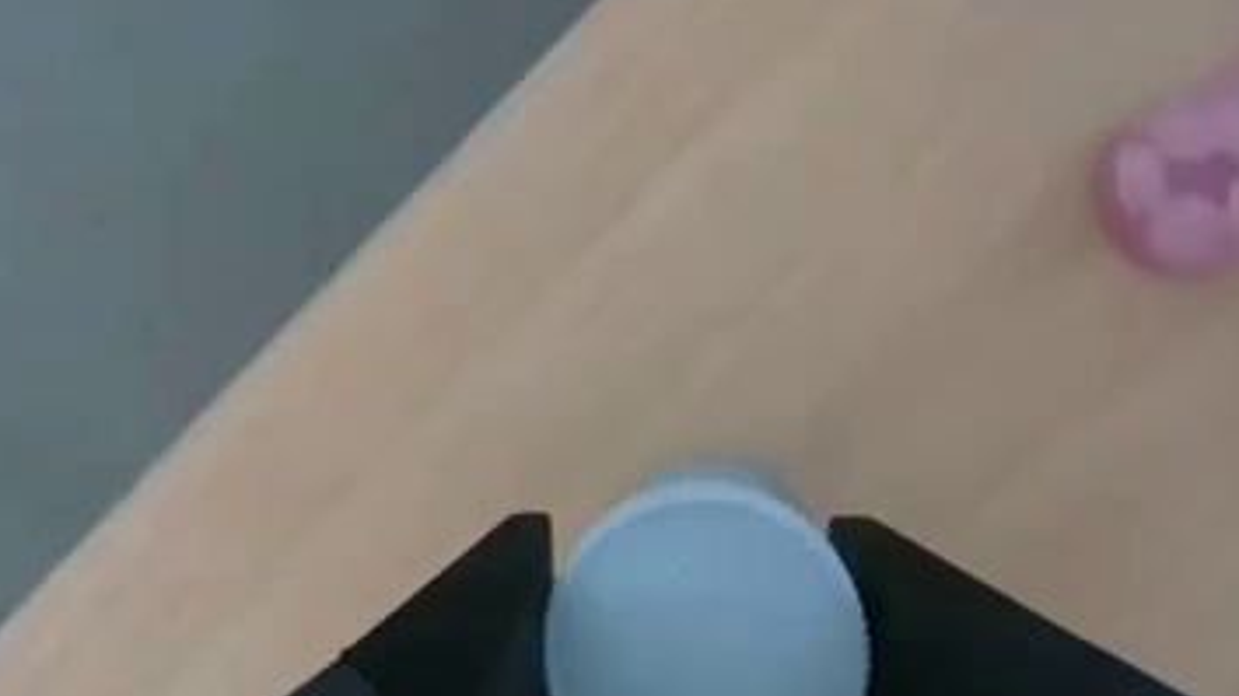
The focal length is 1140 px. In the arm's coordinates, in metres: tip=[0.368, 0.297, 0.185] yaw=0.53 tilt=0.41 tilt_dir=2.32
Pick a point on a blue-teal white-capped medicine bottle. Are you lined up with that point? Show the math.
Blue-teal white-capped medicine bottle: pixel (701, 641)
Where the gripper would land: (695, 583)
Gap right in the picture ≈ 0.000 m
Gap up in the picture ≈ -0.001 m
Picture right, in the arm's axes = (cos(yaw), sin(yaw)) = (cos(0.53), sin(0.53)) = (0.863, 0.506)
Picture up, in the arm's axes = (-sin(yaw), cos(yaw)) = (-0.506, 0.863)
Move = gap right * picture right + gap up * picture up = 0.000 * (0.863, 0.506) + (-0.001) * (-0.506, 0.863) = (0.001, -0.001) m
New position = tip + move = (0.368, 0.297) + (0.001, -0.001) = (0.369, 0.296) m
Length of the move = sqrt(0.001^2 + (-0.001)^2) = 0.001 m
Lined up (within 0.02 m)? 0.001 < 0.02, so yes
